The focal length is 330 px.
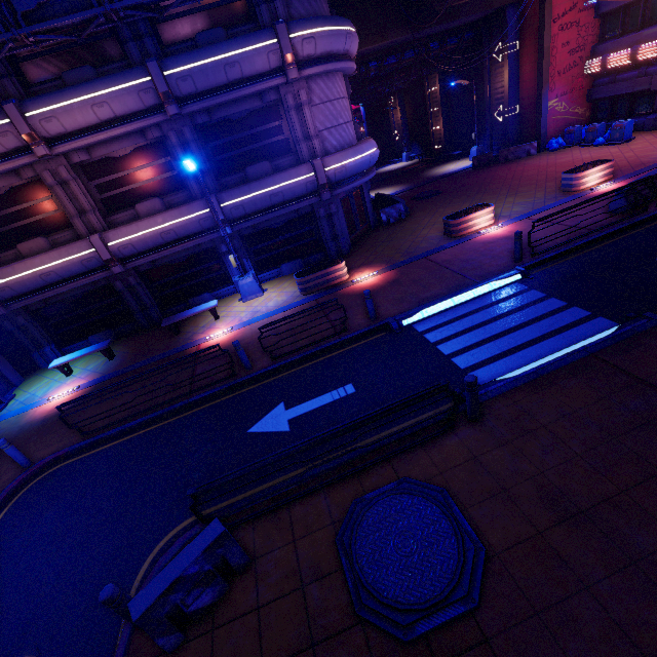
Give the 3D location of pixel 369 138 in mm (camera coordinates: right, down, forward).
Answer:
(2251, -10570, 18234)

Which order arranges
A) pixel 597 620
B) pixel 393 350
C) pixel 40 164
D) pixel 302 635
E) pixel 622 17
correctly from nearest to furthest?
pixel 597 620 < pixel 302 635 < pixel 393 350 < pixel 40 164 < pixel 622 17

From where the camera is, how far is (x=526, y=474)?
212 inches

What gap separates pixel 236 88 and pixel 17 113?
746 centimetres

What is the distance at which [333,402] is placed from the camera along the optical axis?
8.38m

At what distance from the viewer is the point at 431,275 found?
40.7 ft

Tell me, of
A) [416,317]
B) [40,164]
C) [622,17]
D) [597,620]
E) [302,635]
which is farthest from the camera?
[622,17]

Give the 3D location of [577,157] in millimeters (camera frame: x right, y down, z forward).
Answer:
(15464, -10618, 20406)

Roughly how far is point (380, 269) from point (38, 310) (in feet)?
51.6

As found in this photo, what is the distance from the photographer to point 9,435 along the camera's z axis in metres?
11.2

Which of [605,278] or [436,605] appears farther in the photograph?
[605,278]

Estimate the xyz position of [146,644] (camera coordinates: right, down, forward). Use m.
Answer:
(-2.70, 4.68, 4.88)

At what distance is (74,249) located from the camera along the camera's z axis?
13.4 metres

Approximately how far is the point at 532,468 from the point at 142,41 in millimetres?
17465

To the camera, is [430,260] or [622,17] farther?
[622,17]

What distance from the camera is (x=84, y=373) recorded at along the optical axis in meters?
13.8

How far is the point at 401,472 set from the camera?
6027 millimetres

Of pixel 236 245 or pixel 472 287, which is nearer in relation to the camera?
pixel 472 287

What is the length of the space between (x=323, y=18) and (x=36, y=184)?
43.1 ft

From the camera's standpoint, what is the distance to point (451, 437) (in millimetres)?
6348

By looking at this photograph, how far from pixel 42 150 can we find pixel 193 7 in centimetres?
765

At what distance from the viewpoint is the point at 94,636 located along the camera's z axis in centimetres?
533

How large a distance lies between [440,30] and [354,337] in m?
25.6
